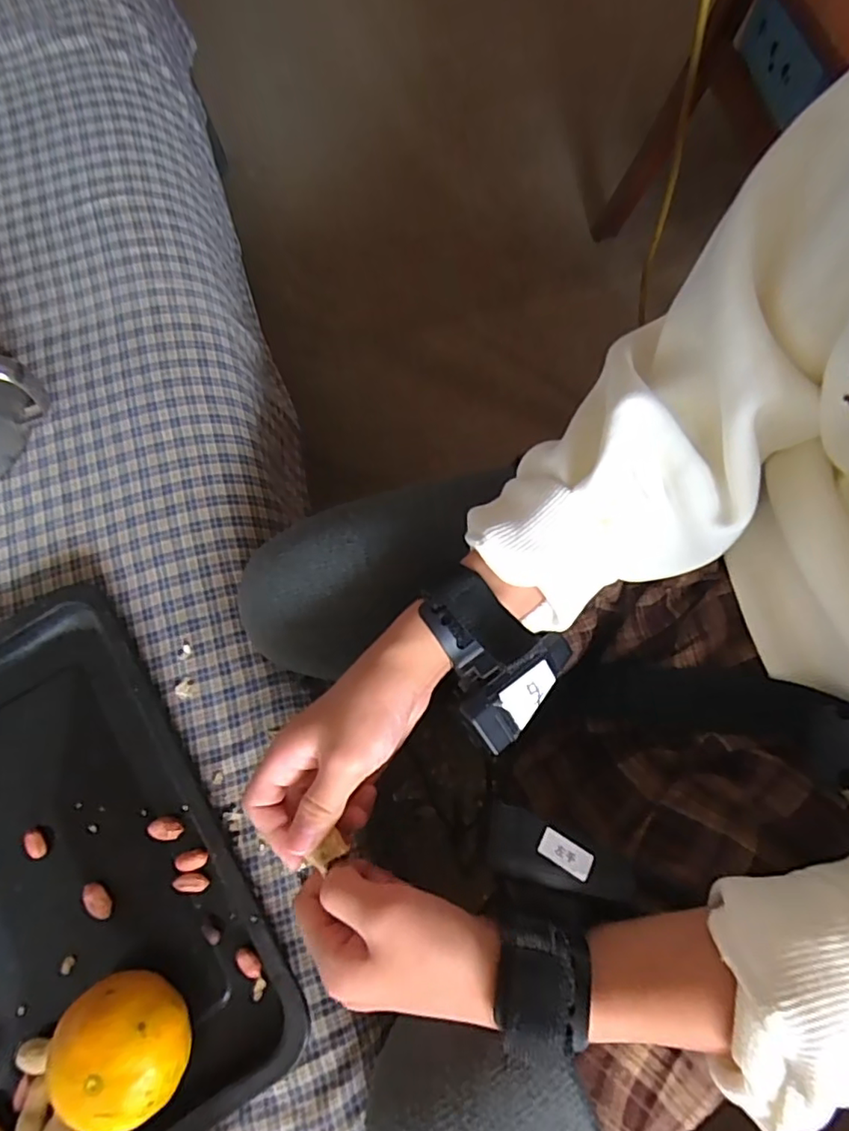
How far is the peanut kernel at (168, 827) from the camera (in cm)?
33.8
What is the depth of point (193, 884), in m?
0.325
